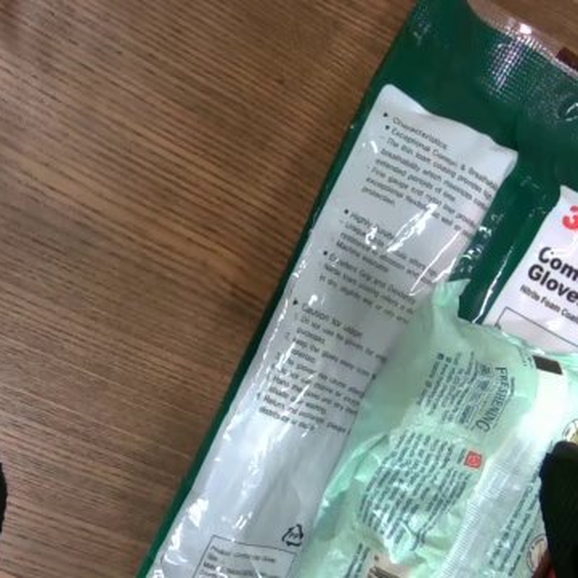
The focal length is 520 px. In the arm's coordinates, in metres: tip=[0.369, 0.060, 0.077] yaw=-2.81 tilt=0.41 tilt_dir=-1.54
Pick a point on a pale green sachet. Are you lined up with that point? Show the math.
Pale green sachet: pixel (476, 400)
Spot straight below the gripper: (241, 370)
Offset right in the image: about 0.064 m
Offset up in the image: about -0.001 m
Image right, in the arm's axes = (cos(yaw), sin(yaw)) = (cos(-2.81), sin(-2.81)) = (-0.946, -0.326)
Image up, in the arm's axes = (-sin(yaw), cos(yaw)) = (0.326, -0.946)
Move = offset right * image right + offset up * image up = 0.064 * (-0.946, -0.326) + (-0.001) * (0.326, -0.946) = (-0.061, -0.020) m
Goal = tip + move = (0.369, 0.060) + (-0.061, -0.020) = (0.308, 0.040) m
Length of the move = sqrt((-0.061)^2 + (-0.020)^2) = 0.064 m
Lined up (within 0.02 m)? 0.064 >= 0.02, so no
